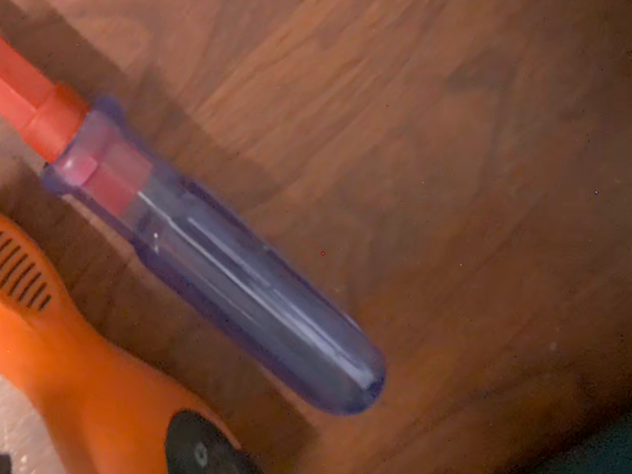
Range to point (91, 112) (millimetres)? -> 92 mm
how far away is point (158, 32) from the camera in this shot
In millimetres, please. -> 105 mm
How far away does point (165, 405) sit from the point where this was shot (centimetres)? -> 10.9 cm
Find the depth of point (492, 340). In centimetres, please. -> 15.5 cm
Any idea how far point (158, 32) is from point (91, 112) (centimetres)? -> 2.4 cm
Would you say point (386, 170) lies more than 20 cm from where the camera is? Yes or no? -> no
